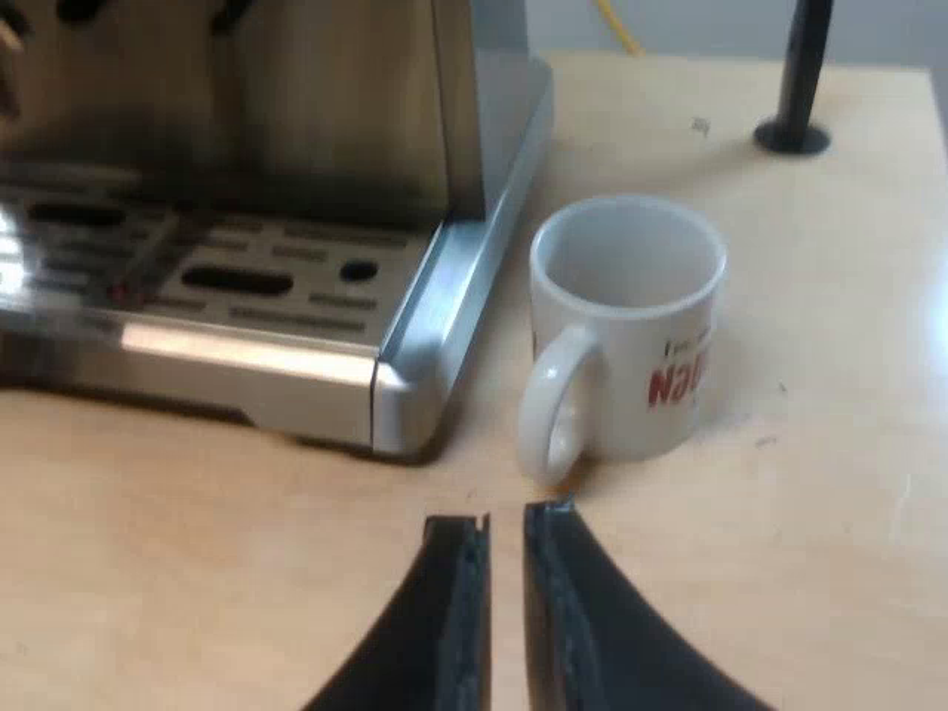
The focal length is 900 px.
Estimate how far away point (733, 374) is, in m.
0.451
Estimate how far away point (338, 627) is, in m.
0.362
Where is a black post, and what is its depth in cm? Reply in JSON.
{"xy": [788, 134], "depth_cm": 58.7}
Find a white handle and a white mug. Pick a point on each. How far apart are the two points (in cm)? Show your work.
White handle: at (560, 448), depth ≈ 39.0 cm
White mug: at (627, 267), depth ≈ 42.4 cm
Gap in the image plane ≈ 8.9 cm
Depth gap = 42.4 - 39.0 = 3.4 cm
Straight-line distance = √(gap in the image plane² + depth gap²) = √(8.9² + 3.4²) = 9.5 cm
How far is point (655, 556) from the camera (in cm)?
38.0
